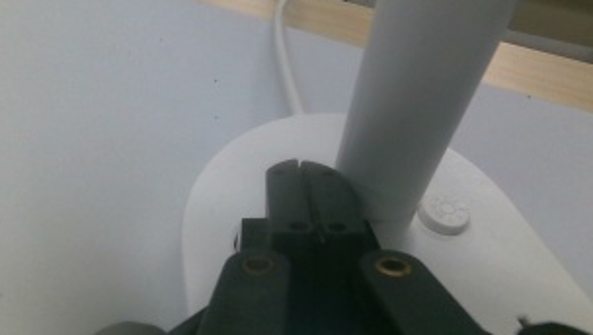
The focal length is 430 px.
<question>Calculate the distance from the small round white button at [443, 213] to the lamp stem at [434, 65]. [cm] Roughly is fine.</question>
<answer>6 cm</answer>
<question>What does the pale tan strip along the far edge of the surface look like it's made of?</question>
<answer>Light-coloured wood</answer>
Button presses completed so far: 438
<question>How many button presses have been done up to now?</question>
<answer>438 button presses</answer>
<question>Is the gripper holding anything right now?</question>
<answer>No, its black fingers look closed together with nothing visible between them.</answer>
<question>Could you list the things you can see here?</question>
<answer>I can see a black gripper, a white base with a thick upright stem and a round button, a white cable, and a pale surface with a tan strip behind it.</answer>
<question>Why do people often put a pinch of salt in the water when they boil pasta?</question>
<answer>Salt in the water seasons the pasta as it cooks, so it tastes better.</answer>
